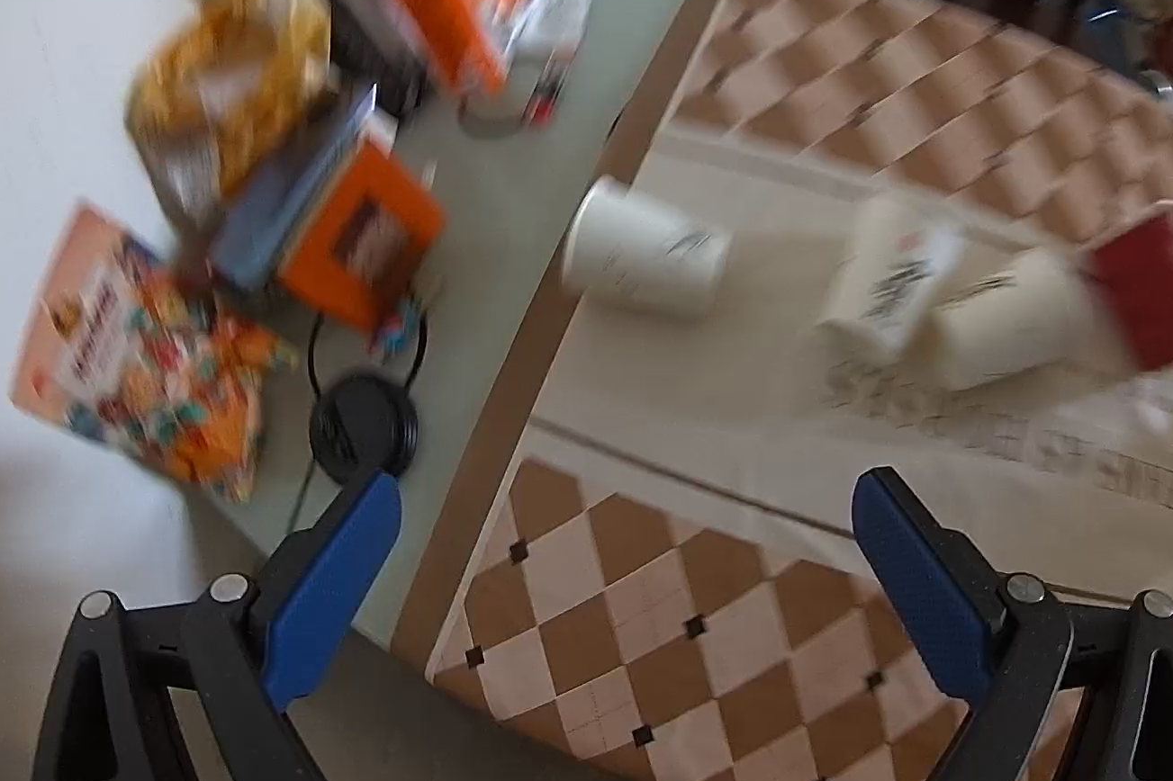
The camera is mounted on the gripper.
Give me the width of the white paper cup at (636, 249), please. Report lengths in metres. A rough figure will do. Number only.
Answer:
0.07
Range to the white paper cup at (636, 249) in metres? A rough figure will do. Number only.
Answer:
0.35
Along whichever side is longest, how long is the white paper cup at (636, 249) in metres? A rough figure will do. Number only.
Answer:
0.10
